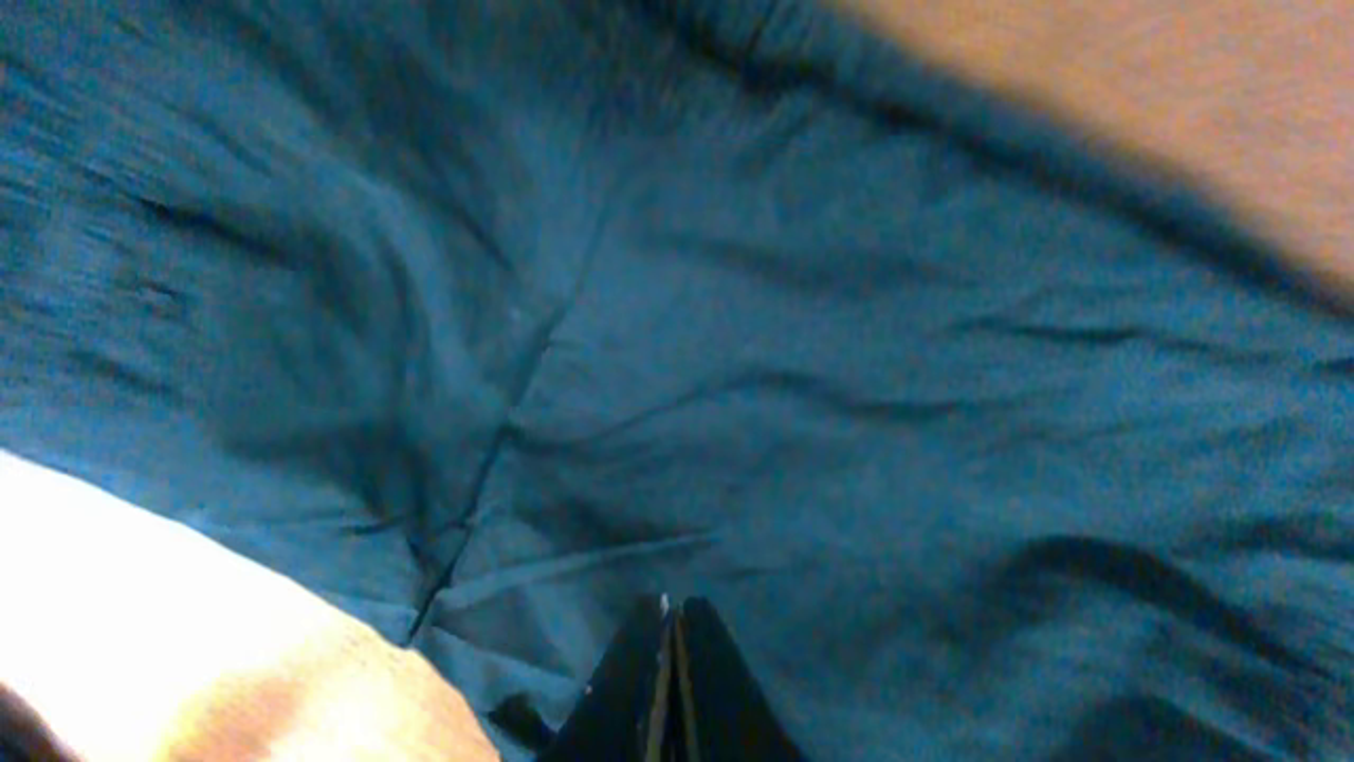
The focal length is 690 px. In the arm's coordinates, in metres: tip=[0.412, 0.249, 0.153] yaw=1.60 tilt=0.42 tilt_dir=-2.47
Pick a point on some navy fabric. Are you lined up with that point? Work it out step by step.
Navy fabric: at (557, 305)
Where the gripper would land: (786, 438)
Offset right in the picture ≈ -0.089 m
Offset up in the picture ≈ 0.047 m
Picture right, in the arm's axes = (cos(yaw), sin(yaw)) = (cos(1.60), sin(1.60)) = (-0.029, 1.000)
Picture up, in the arm's axes = (-sin(yaw), cos(yaw)) = (-1.000, -0.029)
Move = offset right × picture right + offset up × picture up = -0.089 × (-0.029, 1.000) + 0.047 × (-1.000, -0.029) = (-0.044, -0.090) m
Goal = tip + move = (0.412, 0.249) + (-0.044, -0.090) = (0.368, 0.159) m
Distance to move = √((-0.044)² + (-0.090)²) = 0.100 m
Lined up (within 0.02 m)? 0.100 ≥ 0.02, so no
